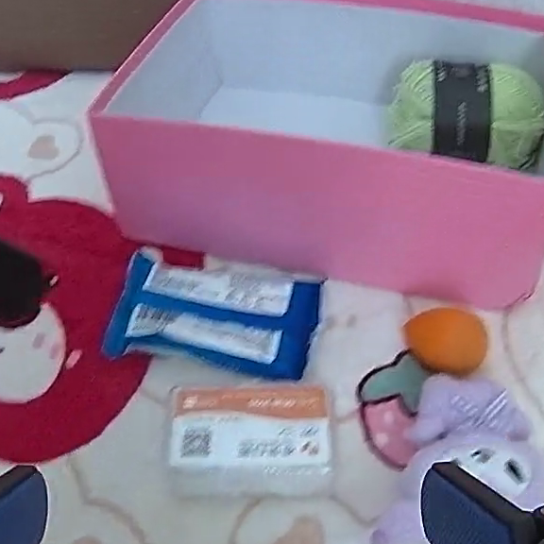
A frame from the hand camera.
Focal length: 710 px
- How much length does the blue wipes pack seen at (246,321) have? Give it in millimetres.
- Somewhere around 121 mm.
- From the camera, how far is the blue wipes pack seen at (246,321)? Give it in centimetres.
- 42.3 cm from the camera.
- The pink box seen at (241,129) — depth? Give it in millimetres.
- About 382 mm.
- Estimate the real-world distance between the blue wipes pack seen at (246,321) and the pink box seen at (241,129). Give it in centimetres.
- It comes to 11.4 cm.
